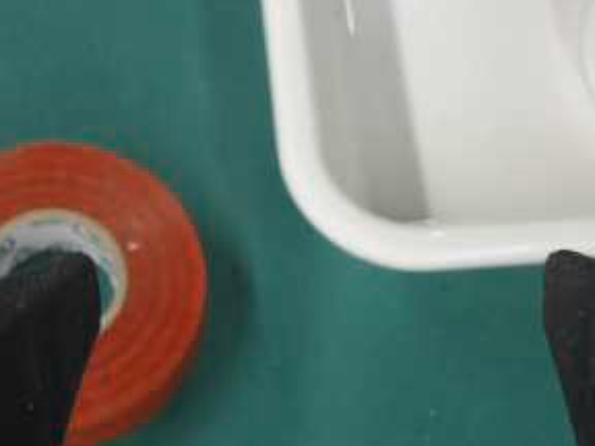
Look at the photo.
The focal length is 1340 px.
[request] Tell me how far it is between the spot at pixel [104, 335] and the spot at pixel [443, 178]. (in inches)
[reply] ~4.0 inches
[request] The spot at pixel [81, 207] is how far from the camera (inches)?
[reply] ~12.9 inches
[request] What's the 3D distance the spot at pixel [81, 207] to the spot at pixel [393, 306] (inches)?
[reply] ~3.3 inches
[request] How far away from the viewer does the spot at pixel [104, 335] sit (inches)?
[reply] ~12.4 inches
